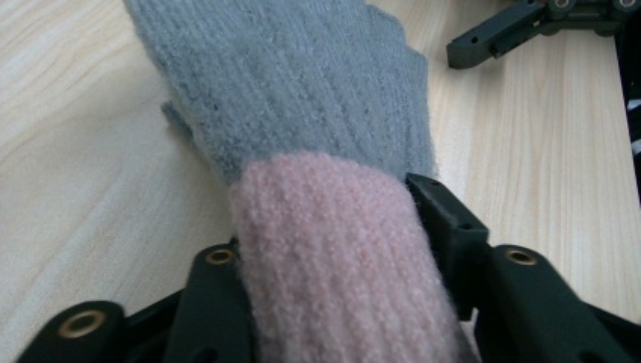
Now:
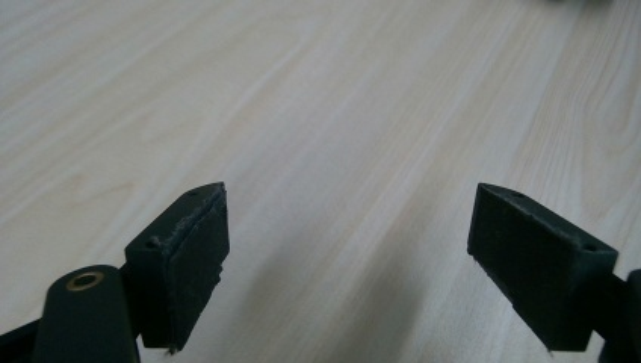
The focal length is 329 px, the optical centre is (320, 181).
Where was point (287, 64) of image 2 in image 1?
[101, 225]
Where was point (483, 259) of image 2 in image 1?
on the gripper
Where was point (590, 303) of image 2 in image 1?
on the gripper
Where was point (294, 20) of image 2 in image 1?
[106, 126]
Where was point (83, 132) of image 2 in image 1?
out of view
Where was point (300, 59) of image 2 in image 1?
[123, 212]
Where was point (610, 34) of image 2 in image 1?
[505, 122]
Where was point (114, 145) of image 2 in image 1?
out of view
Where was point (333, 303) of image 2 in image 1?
out of view
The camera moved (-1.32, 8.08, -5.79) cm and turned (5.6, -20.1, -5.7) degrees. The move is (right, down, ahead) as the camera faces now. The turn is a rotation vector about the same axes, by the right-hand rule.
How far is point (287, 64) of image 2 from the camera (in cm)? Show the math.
Match in image 1: (101, 225)
Lens distortion: small
Without the rotation = (101, 225) rotated by (-5.6, 20.1, 5.7) degrees = (235, 236)
Disparity in y = 236 - 64 = 172 px
Pixels from centre = 236 - 181 = 55 px
Depth = (focal length · move down - pixels from centre · move ahead) / disparity = (329 · 8.08 - 55 · (-5.79)) / 172 = (2658.32 - (-318.45)) / 172 = 2976.77 / 172 = 17.3 cm
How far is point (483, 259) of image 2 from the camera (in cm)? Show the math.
Match in image 1: it moves with the camera, so can't triangulate
Depth by eye ≈ 9.1 cm
